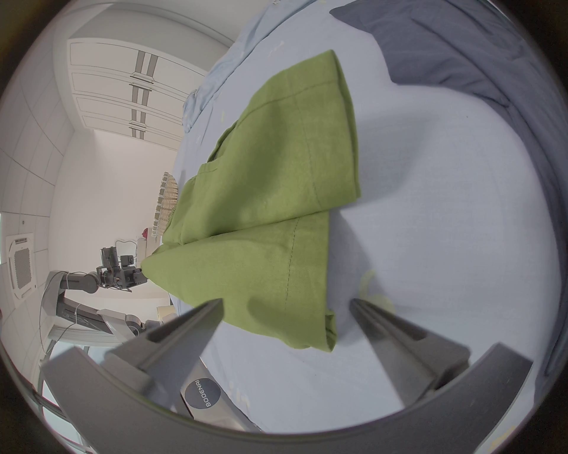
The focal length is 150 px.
> What's the depth of pixel x=172, y=192 in this frame? Tell me briefly.
Estimated at 19.3 in.
> What's the depth of pixel x=269, y=227 in this frame? Tell me briefly.
Estimated at 4.6 in.
> What's the depth of pixel x=370, y=173 in this frame? Tell me briefly.
Estimated at 3.2 in.
> What's the depth of pixel x=295, y=225 in this frame? Tell me briefly.
Estimated at 4.1 in.
> What's the depth of pixel x=303, y=243 in this frame? Tell me briefly.
Estimated at 3.8 in.
> What's the depth of pixel x=339, y=282 in this frame? Tell me briefly.
Estimated at 3.4 in.
